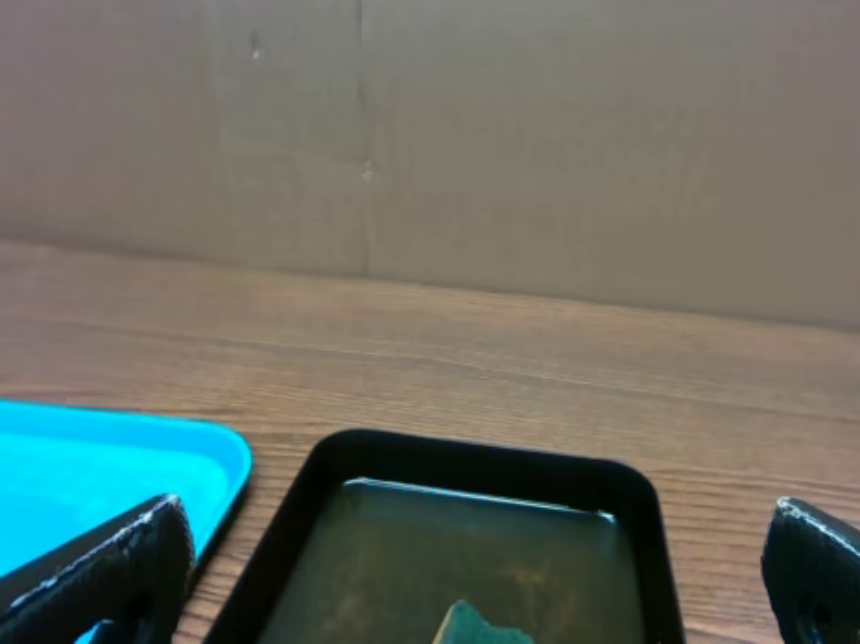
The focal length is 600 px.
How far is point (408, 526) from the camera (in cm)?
33.1
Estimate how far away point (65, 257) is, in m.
0.66
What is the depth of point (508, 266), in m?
0.63
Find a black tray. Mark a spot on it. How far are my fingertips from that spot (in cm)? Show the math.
Where the fingertips would meet: pixel (473, 529), depth ≈ 9.5 cm
Black tray: pixel (425, 523), depth ≈ 33.4 cm
Ahead = object depth - fingertip depth = 33.4 - 9.5 = 23.9 cm
Right of the fingertips ≈ -2.7 cm
Down from the fingertips ≈ 8.5 cm
Straight-line distance = sqrt(ahead^2 + right^2 + down^2) = sqrt(23.9^2 + (-2.7)^2 + 8.5^2) = 25.5 cm
